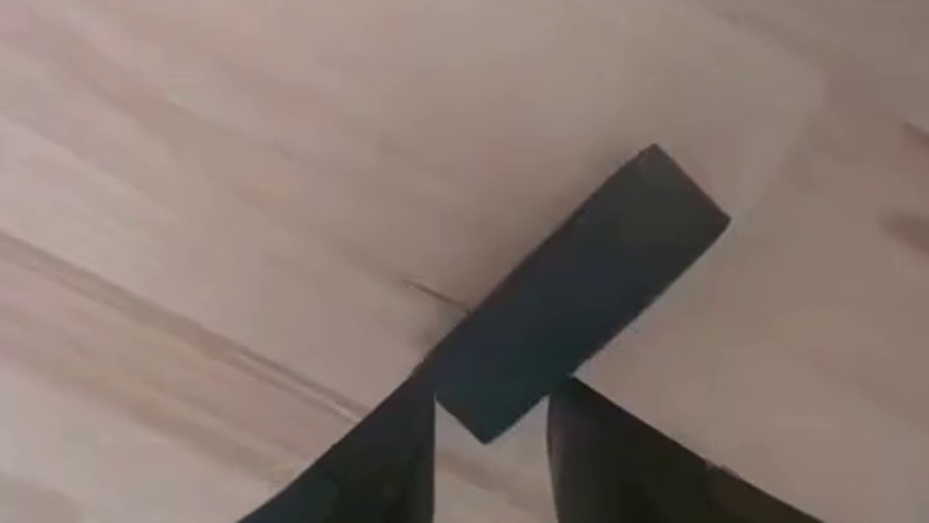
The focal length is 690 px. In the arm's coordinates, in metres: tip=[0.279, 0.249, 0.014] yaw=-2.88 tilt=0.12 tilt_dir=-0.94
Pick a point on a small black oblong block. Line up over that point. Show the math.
Small black oblong block: at (574, 308)
Where the gripper would land: (497, 379)
Error right in the image ~ 0.013 m
Error up in the image ~ 0.013 m
Image right, in the arm's axes = (cos(yaw), sin(yaw)) = (cos(-2.88), sin(-2.88)) = (-0.966, -0.259)
Image up, in the arm's axes = (-sin(yaw), cos(yaw)) = (0.259, -0.966)
Move = error right * image right + error up * image up = 0.013 * (-0.966, -0.259) + 0.013 * (0.259, -0.966) = (-0.009, -0.016) m
New position = tip + move = (0.279, 0.249) + (-0.009, -0.016) = (0.270, 0.233) m
Distance to move = sqrt((-0.009)**2 + (-0.016)**2) = 0.018 m
Lined up before moving (within 0.02 m)? 0.018 < 0.02, so yes
